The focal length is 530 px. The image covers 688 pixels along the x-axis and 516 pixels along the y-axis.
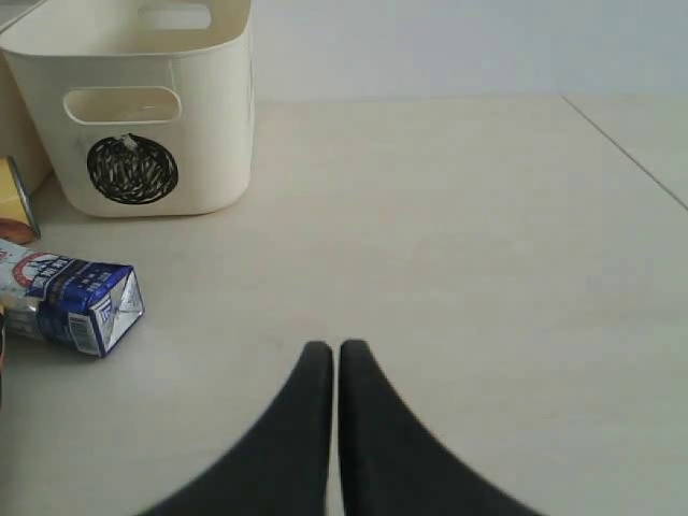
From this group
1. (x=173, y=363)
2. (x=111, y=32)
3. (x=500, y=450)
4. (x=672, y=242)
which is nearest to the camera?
(x=500, y=450)

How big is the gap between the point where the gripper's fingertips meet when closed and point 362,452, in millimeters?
46

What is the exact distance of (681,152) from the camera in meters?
0.576

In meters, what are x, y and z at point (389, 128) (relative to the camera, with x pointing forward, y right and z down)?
(0.619, 0.056, -0.126)

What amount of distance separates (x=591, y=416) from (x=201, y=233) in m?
0.315

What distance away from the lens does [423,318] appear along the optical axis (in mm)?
368

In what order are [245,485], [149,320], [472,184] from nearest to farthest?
1. [245,485]
2. [149,320]
3. [472,184]

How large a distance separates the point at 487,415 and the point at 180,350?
194 millimetres

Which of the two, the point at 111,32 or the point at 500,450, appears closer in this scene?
the point at 500,450

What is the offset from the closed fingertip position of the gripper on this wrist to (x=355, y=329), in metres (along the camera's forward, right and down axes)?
(0.239, 0.010, 0.031)

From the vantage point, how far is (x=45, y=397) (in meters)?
0.314

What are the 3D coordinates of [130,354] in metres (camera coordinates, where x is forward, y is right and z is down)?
(0.340, -0.135, 0.075)

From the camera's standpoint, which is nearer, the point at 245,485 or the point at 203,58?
the point at 245,485

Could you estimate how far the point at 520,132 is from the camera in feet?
2.008

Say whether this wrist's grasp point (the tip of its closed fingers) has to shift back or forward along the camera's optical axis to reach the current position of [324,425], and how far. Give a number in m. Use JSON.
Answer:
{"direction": "back", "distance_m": 0.038}

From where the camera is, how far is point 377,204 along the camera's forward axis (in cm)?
48.5

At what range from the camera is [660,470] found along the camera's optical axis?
280 millimetres

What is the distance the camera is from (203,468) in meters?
0.279

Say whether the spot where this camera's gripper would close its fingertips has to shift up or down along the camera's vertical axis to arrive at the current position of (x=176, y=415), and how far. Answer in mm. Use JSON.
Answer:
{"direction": "down", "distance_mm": 70}

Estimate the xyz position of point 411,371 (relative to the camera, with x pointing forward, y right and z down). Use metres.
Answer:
(0.331, 0.043, 0.084)

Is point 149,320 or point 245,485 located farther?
point 149,320

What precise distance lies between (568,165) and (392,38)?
25.4cm

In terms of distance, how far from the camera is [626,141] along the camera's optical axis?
59.6cm

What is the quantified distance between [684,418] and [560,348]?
0.075 m

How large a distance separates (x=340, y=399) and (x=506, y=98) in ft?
2.182

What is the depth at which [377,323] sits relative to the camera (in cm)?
36.4

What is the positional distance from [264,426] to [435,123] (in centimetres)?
58.8
